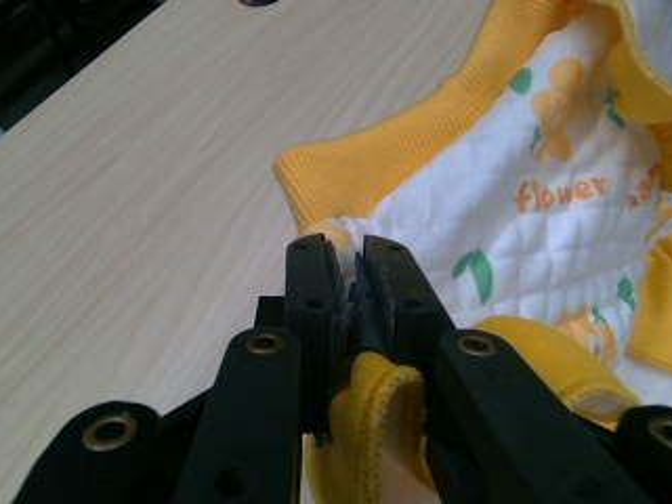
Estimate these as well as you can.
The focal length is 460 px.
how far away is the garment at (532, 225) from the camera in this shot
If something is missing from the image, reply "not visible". 13.7 centimetres
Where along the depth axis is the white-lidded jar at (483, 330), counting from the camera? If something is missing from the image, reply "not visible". not visible
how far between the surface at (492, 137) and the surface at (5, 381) 27.8 centimetres
